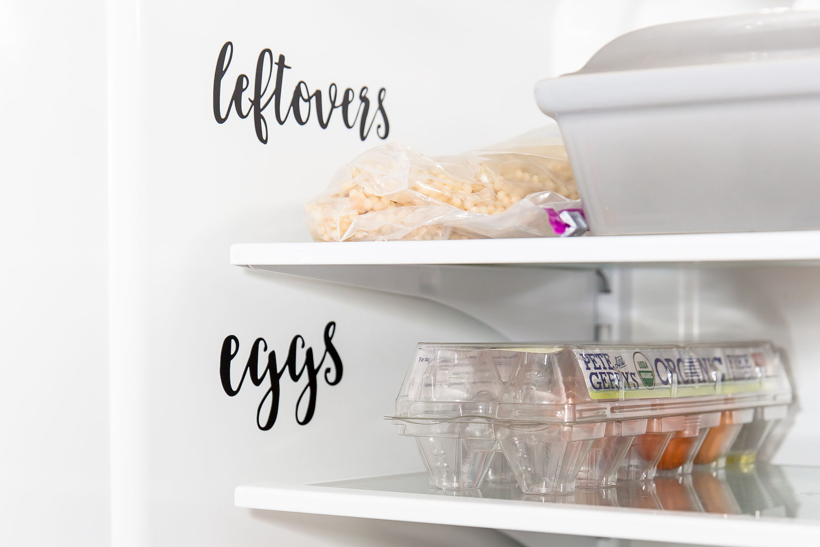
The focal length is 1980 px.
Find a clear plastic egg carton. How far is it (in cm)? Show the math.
Position in the image: (586, 411)
Edges: (394, 420), (789, 400)
Apparent size = sqrt((789 - 394)**2 + (420 - 400)**2) = 396 px
Real size ~ 20.9 cm
Depth = focal length * real size / apparent size = 1980 * 20.9 / 396 = 104.5 cm
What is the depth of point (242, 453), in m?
1.049
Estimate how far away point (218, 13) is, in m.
1.026
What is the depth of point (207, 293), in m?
1.025
